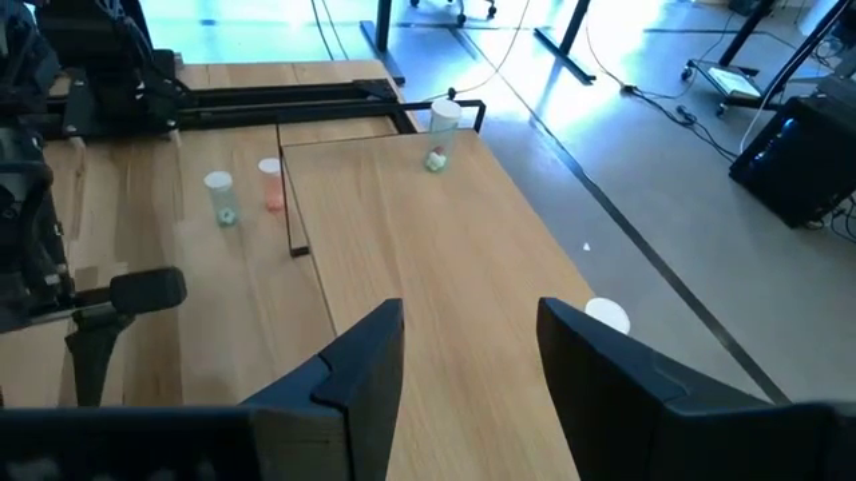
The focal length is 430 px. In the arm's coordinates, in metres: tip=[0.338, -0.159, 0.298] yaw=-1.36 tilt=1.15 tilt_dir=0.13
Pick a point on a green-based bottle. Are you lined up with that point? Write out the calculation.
Green-based bottle: at (442, 134)
Where the gripper would land, going straight down: below the picture
Offset right in the picture ≈ 0.013 m
Offset up in the picture ≈ 0.274 m
Picture right, in the arm's axes = (cos(yaw), sin(yaw)) = (cos(-1.36), sin(-1.36)) = (0.209, -0.978)
Picture up, in the arm's axes = (-sin(yaw), cos(yaw)) = (0.978, 0.209)
Move = offset right × picture right + offset up × picture up = 0.013 × (0.209, -0.978) + 0.274 × (0.978, 0.209) = (0.271, 0.045) m
New position = tip + move = (0.338, -0.159) + (0.271, 0.045) = (0.609, -0.114) m
Distance to move = √(0.271² + 0.045²) = 0.275 m
Lined up (within 0.02 m)? 0.275 ≥ 0.02, so no
